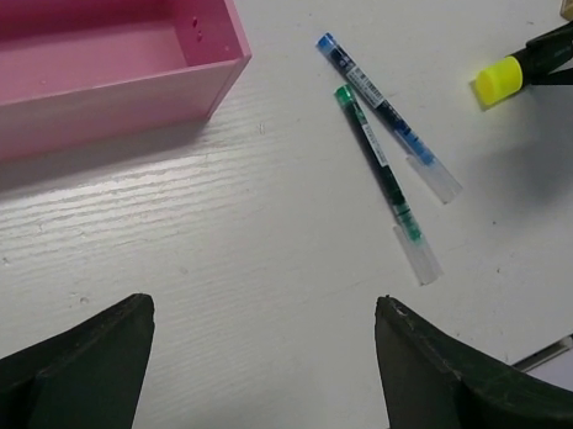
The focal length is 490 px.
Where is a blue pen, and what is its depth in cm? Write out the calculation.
Pixel: (424, 160)
Opposite edges: (320, 39), (454, 198)
Span in pixels = sqrt((454 - 320)^2 + (198 - 39)^2) = 208 px
True span: about 14.2 cm
Distance = focal length * true span / span in pixels = 490 * 14.2 / 208 = 33.5 cm
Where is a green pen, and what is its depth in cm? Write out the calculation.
Pixel: (409, 234)
Opposite edges: (341, 88), (432, 280)
Span in pixels = sqrt((432 - 341)^2 + (280 - 88)^2) = 212 px
True span: about 14.1 cm
Distance = focal length * true span / span in pixels = 490 * 14.1 / 212 = 32.6 cm
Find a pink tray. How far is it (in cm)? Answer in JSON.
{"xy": [30, 53], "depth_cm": 25.0}
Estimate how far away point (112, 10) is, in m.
0.262
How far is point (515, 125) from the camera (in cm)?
37.5
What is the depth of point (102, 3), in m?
0.255
